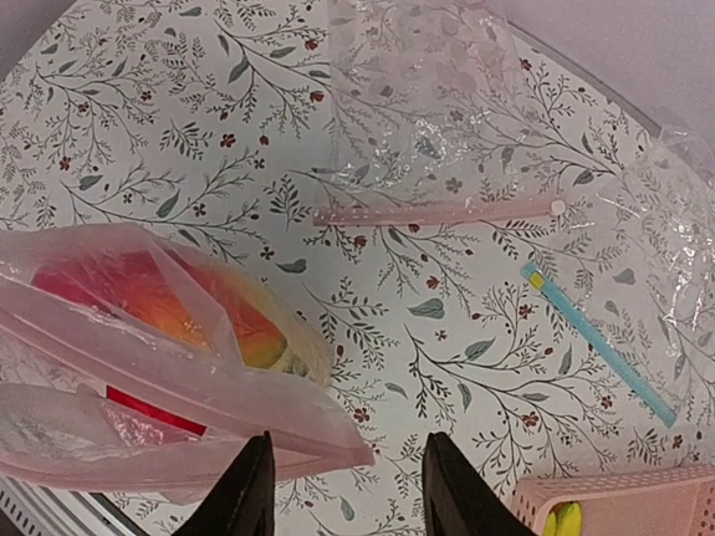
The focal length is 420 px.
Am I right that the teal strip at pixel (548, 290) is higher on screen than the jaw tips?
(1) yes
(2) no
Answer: 1
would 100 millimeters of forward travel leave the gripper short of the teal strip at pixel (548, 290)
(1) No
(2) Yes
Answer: 2
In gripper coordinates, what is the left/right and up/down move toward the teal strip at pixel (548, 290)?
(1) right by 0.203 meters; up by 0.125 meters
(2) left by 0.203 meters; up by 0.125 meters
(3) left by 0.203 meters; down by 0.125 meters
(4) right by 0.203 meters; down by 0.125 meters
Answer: 4
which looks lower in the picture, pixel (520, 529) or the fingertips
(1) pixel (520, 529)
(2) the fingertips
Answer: 1
